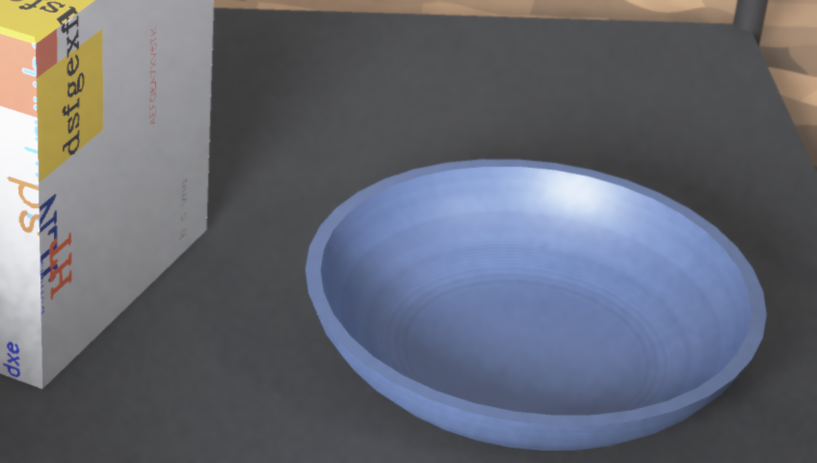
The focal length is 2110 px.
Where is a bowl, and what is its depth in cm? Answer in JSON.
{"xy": [534, 302], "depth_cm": 44.6}
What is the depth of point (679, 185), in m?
0.498
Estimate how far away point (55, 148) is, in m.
0.389
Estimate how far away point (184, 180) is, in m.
0.446
